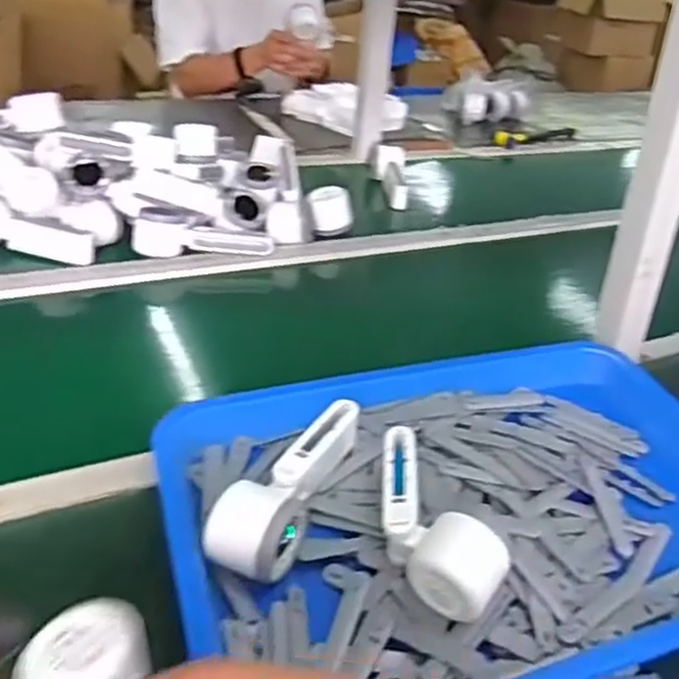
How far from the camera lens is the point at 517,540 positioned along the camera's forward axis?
0.564m

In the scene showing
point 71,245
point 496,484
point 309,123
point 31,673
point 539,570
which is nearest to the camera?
point 31,673

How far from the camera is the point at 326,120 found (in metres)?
1.463

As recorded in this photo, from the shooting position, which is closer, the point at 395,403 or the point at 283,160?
the point at 395,403

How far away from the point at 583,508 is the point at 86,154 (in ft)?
2.410

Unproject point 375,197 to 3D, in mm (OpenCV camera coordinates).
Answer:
(66, -250, 1273)

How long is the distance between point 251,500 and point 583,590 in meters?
0.248

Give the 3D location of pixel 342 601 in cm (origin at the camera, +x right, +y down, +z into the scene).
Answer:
(0.4, 17.8, 52.7)

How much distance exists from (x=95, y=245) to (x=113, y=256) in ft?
0.079

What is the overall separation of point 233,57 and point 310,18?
0.245 m

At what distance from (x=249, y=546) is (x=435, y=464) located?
17.9 cm

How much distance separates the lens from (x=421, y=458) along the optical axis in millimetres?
634

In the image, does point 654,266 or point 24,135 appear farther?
point 24,135

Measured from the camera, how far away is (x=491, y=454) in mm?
647

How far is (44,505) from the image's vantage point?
1.991 feet

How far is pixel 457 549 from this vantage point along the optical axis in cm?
49.3

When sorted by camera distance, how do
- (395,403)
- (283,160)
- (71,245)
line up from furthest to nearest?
(283,160)
(71,245)
(395,403)

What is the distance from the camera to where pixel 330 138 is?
4.802 feet

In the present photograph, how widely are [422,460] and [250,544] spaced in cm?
17.2

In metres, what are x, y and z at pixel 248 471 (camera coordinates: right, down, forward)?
(-0.072, 0.107, 0.631)

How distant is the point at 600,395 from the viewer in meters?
0.733

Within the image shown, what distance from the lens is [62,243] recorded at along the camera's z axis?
3.118 ft

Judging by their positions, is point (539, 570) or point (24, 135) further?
point (24, 135)
